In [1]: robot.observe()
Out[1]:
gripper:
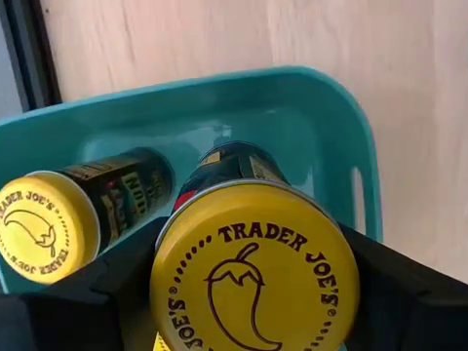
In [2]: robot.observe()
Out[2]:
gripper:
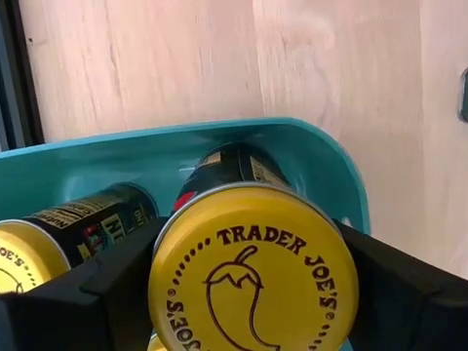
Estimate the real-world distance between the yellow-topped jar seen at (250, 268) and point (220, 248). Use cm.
The distance is about 0.8 cm.
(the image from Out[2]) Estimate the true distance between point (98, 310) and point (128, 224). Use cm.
~12.9 cm
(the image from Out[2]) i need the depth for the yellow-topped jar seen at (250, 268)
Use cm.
Its depth is about 6.8 cm.
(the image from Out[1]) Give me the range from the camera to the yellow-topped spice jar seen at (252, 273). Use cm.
Close to 6.8 cm.
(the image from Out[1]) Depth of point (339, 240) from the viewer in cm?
It's roughly 6.9 cm from the lens.
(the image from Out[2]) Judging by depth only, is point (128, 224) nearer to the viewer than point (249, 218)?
Nope
